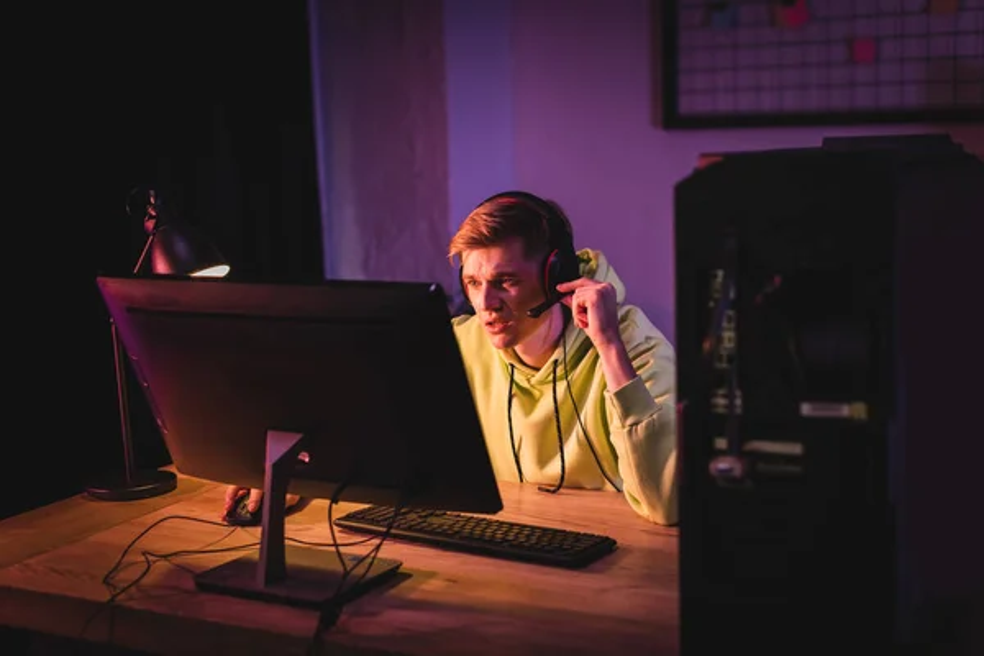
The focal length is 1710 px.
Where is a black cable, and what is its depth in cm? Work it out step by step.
Location: (581, 422)
Opposite edges: (564, 328), (619, 491)
Size in the image = sqrt((619 - 564)^2 + (491 - 328)^2) = 172 px
Real size: about 27.4 cm
Distance = focal length * real size / size in the image = 1710 * 27.4 / 172 = 272.4 cm
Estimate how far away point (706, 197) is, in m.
1.846
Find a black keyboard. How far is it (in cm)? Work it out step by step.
Location: (482, 535)
Opposite edges: (338, 519), (610, 551)
Size in the image = sqrt((610 - 338)^2 + (551 - 519)^2) = 274 px
Real size: about 36.8 cm
Distance = focal length * real size / size in the image = 1710 * 36.8 / 274 = 229.7 cm
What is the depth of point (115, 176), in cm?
288.1
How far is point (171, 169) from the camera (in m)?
3.015
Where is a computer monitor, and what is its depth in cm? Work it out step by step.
Location: (307, 407)
Opposite edges: (97, 282), (501, 509)
Size in the image = sqrt((501 - 97)^2 + (509 - 282)^2) = 463 px
Real size: about 57.7 cm
Distance = focal length * real size / size in the image = 1710 * 57.7 / 463 = 213.1 cm
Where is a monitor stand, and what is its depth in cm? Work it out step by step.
Location: (292, 561)
Opposite edges: (268, 432), (325, 602)
Size in the image = sqrt((325 - 268)^2 + (602 - 432)^2) = 179 px
Real size: about 22.7 cm
Distance = focal length * real size / size in the image = 1710 * 22.7 / 179 = 216.9 cm
